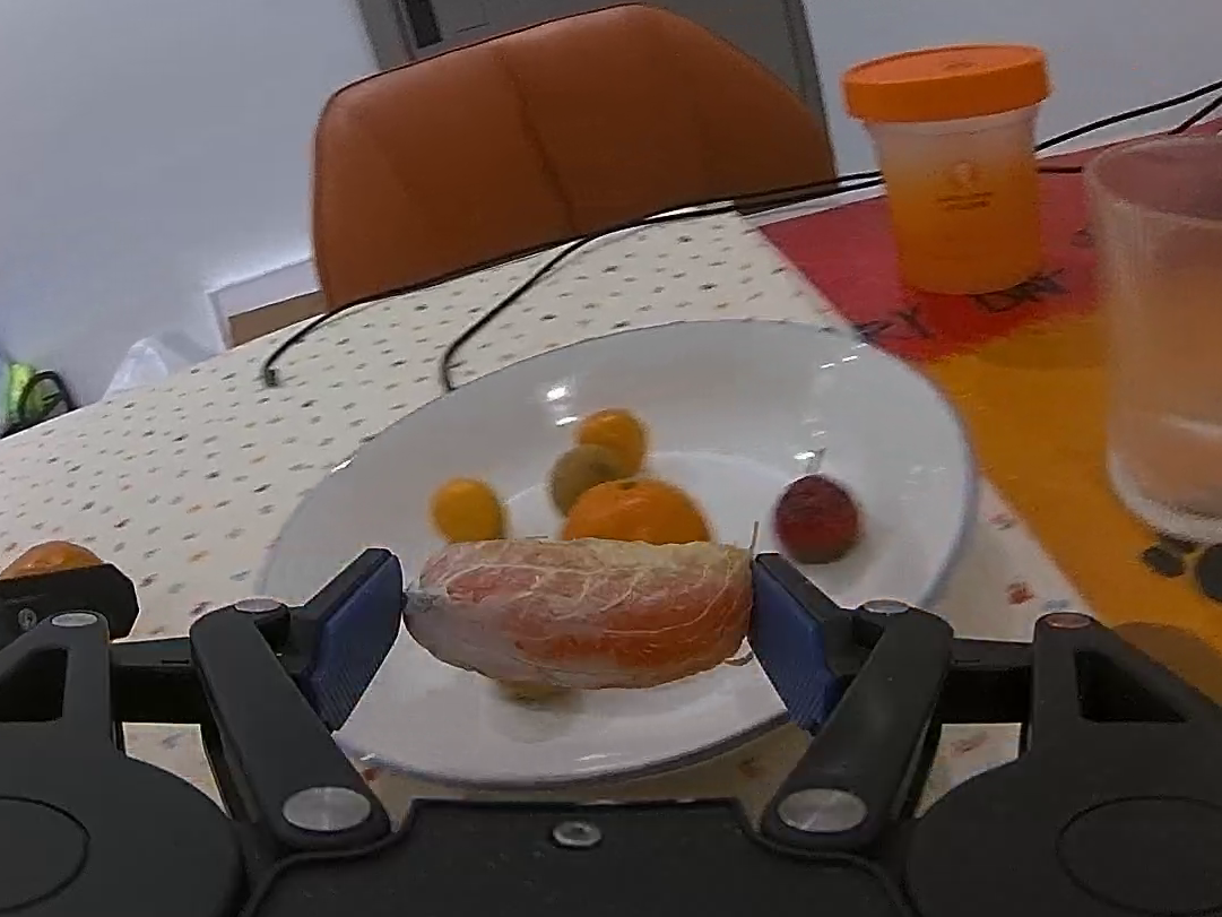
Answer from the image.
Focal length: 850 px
If the gripper drifted off the peeled pink grapefruit segment and ended up over the small red fruit near (815, 516), which way did it drift, left or right?
Answer:
right
From the camera's angle, does the peeled pink grapefruit segment head right if it's pushed at the orange-lidded jar?
Answer:
yes
Sorting by position in the frame with the highest in the image listed first, which of the orange-lidded jar or the small red fruit near (815, 516) comes first?
Answer:
the orange-lidded jar
If the peeled pink grapefruit segment were moved to exactly where the small red fruit near (815, 516) is, would it look smaller in the photo?
Answer:
yes
With y growing downward, would a filter keeping objects whose y is greater than the y of the orange-lidded jar keep the small red fruit near (815, 516)?
Answer:
yes
